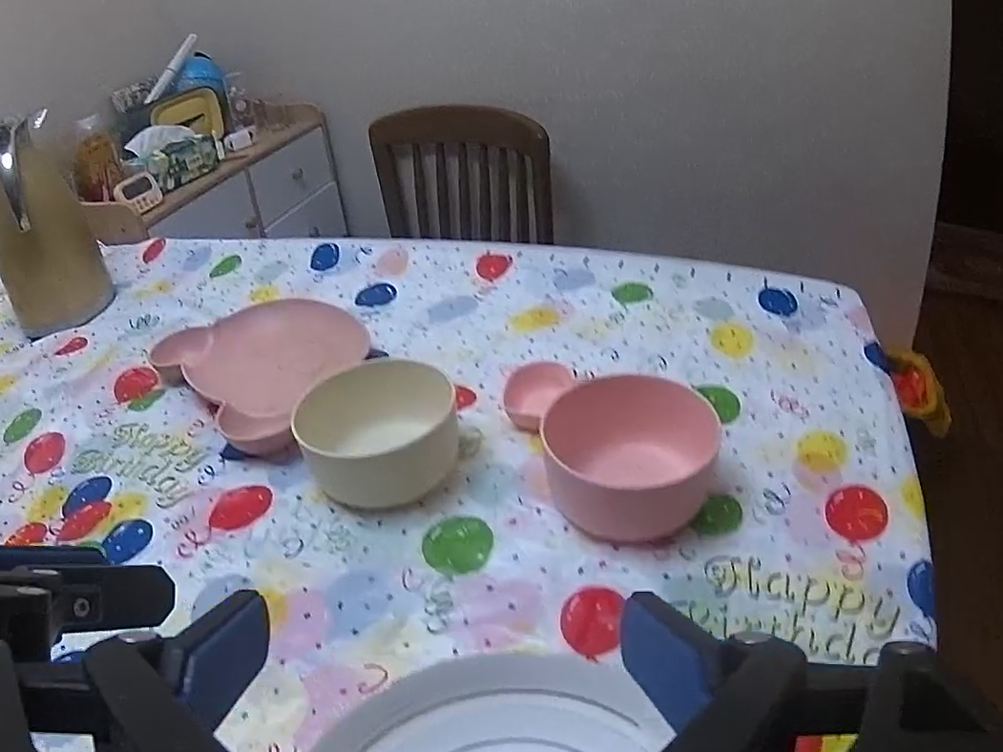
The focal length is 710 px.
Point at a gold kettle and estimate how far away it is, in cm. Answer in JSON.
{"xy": [51, 266], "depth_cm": 76.3}
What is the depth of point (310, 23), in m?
1.328
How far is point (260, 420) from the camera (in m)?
0.558
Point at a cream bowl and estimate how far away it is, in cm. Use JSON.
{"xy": [406, 455], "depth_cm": 44.1}
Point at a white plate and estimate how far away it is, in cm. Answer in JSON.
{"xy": [470, 727], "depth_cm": 31.9}
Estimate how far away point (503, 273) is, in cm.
72.3
